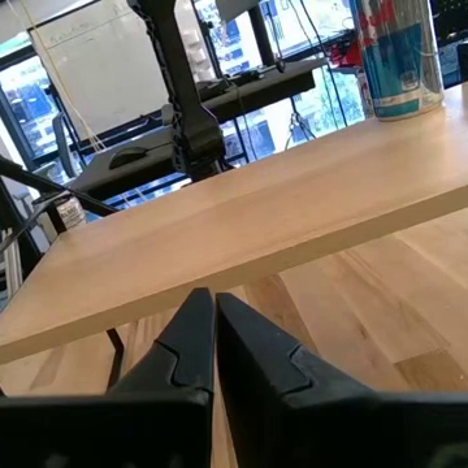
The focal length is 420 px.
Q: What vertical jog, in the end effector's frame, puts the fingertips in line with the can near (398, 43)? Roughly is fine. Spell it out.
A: Up by three inches
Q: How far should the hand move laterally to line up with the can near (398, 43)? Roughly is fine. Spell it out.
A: Right by six inches
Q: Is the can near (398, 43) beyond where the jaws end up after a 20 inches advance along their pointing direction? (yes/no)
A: No
